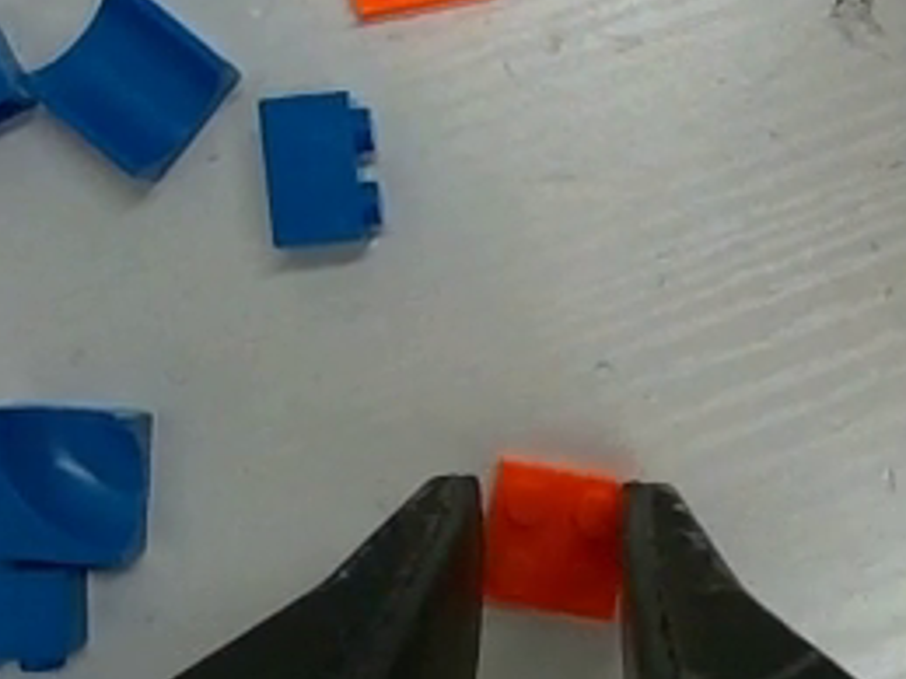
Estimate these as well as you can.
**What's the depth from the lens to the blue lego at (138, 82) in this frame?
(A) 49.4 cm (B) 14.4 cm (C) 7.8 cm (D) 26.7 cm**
B

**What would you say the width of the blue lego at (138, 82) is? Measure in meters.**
0.015 m

